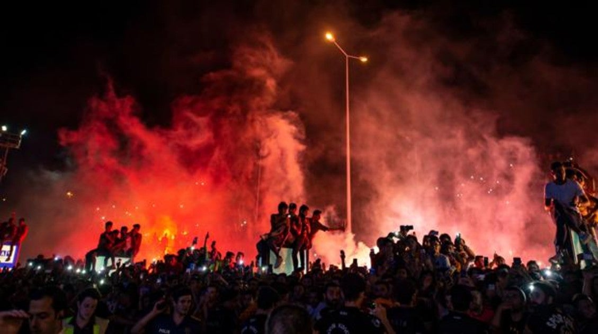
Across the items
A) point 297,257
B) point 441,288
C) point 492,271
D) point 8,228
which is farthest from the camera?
point 8,228

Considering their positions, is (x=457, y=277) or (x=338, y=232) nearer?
(x=457, y=277)

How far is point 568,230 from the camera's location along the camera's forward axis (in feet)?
32.2

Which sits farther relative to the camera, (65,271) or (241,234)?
(241,234)

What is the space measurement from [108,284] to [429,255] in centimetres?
933

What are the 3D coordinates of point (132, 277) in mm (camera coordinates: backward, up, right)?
(-10742, -3235, -4895)

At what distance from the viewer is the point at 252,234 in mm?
54031

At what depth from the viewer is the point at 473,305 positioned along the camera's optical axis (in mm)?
5363

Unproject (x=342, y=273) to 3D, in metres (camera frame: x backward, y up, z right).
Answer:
(-8.73, -2.55, 1.05)

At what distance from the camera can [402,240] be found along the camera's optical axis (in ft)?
32.3

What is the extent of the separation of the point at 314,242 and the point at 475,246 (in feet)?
63.6

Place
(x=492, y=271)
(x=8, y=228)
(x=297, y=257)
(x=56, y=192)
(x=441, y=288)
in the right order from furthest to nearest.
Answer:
1. (x=56, y=192)
2. (x=8, y=228)
3. (x=297, y=257)
4. (x=492, y=271)
5. (x=441, y=288)

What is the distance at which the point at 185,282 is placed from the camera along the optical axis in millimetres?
9703

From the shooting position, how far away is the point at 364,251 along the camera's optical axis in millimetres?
29000

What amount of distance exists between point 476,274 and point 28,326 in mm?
8130

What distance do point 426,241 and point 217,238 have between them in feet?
151

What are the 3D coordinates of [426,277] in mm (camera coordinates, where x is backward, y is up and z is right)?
(-6496, -1956, 2272)

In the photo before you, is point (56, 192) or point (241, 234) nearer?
point (56, 192)

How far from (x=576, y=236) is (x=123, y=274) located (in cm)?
1275

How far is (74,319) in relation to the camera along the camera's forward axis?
5.28 meters

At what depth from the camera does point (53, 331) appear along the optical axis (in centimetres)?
352

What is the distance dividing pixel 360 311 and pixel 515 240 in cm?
4384

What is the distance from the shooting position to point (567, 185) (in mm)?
9805
